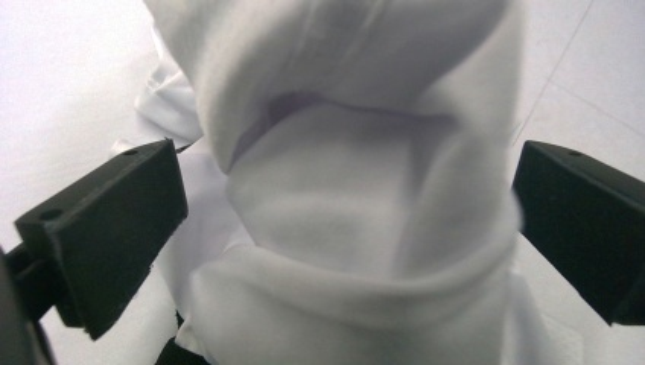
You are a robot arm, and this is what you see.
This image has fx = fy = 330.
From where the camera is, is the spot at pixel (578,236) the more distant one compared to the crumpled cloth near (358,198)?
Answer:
yes
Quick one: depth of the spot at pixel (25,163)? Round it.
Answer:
13 centimeters
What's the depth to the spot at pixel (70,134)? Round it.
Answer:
13 centimeters
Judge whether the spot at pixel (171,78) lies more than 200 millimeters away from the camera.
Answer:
no
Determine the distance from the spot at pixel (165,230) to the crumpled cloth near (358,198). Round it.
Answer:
6 centimeters
